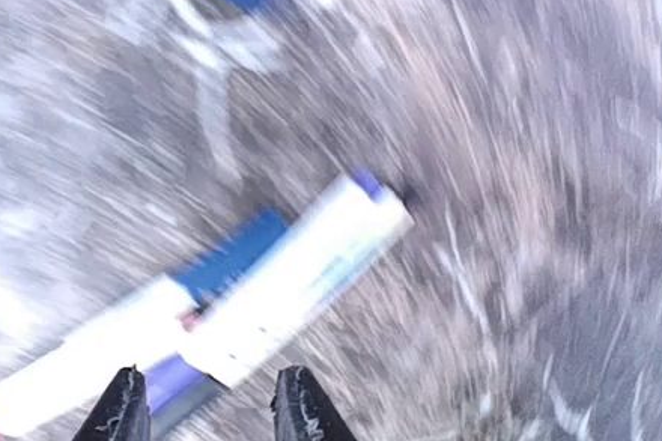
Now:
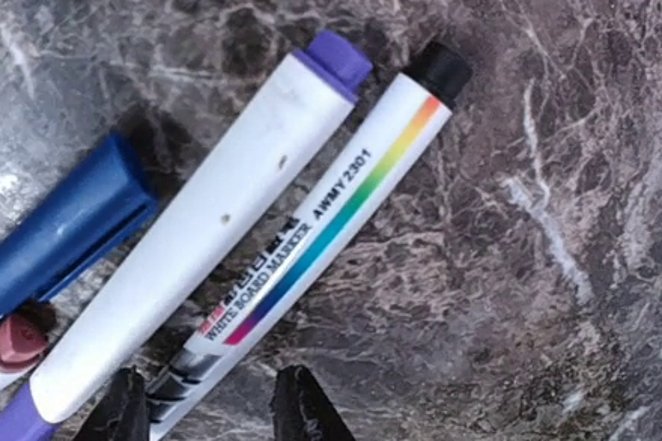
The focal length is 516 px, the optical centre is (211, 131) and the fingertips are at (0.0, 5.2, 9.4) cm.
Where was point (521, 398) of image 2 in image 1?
[451, 394]
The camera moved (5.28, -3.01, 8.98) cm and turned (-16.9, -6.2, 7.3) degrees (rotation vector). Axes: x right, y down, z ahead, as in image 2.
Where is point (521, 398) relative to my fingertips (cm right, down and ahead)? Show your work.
Same point in image 1: (451, 394)
Lens distortion: significant, but it mostly cancels in the depth
With the camera's turn undone = (451, 394) rotated by (16.9, 6.2, -7.3) degrees = (518, 199)
Parallax in y = 199 - 398 = -199 px
Pixels from centre = 199 - 131 = 68 px
Depth = (focal length * move down - pixels from centre * move ahead) / parallax = (516 * (-3.01) - 68 * 8.98) / (-199) = (-1553.16 - 610.64) / (-199) = -2163.8 / (-199) = 10.9 cm
Right of the camera ≈ 8.3 cm
Down from the camera ≈ 7.2 cm
From the fingertips = (right, down, depth) - fingertips = (8.3, 7.2, 10.9) - (0.0, 5.2, 9.4) = (8.3, 2.0, 1.5) cm
Between the fingers? no
